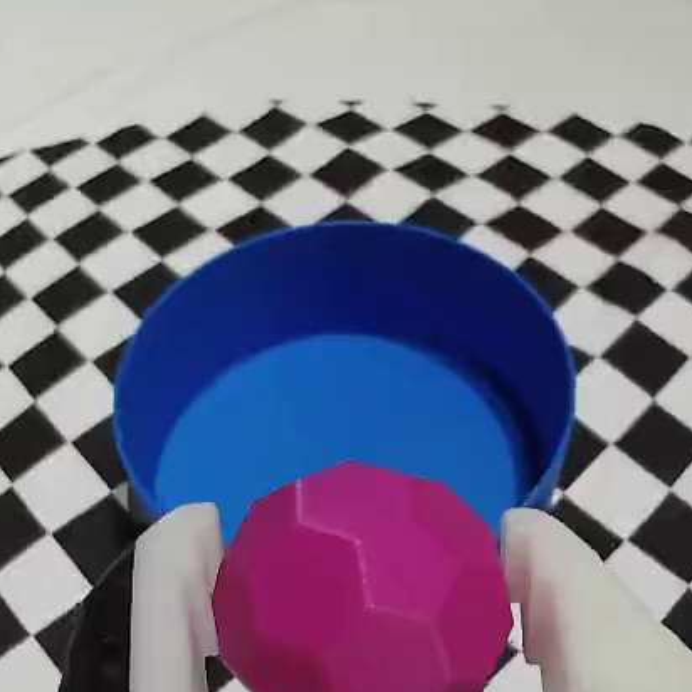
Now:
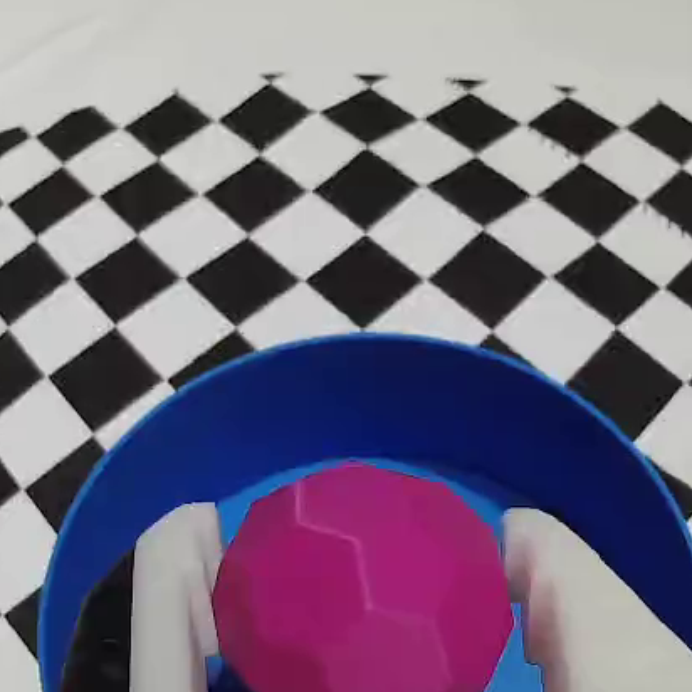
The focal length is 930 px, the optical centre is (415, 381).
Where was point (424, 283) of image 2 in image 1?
hidden
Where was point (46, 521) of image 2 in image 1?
[107, 379]
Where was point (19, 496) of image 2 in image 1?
[87, 365]
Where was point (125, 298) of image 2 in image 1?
[169, 242]
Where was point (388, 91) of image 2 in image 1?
[365, 111]
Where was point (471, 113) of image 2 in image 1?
[427, 125]
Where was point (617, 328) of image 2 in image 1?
[530, 255]
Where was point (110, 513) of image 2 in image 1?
[165, 332]
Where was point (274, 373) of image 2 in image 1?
[281, 248]
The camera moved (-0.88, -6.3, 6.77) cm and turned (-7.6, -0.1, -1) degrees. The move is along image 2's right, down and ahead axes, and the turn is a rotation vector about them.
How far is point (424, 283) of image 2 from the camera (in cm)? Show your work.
In image 1: hidden, so can't triangulate
Depth by eye ≈ 21.0 cm
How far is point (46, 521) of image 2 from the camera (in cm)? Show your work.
In image 1: (107, 379)
Lens distortion: too large to triangulate
Depth by eye ≈ 17.4 cm
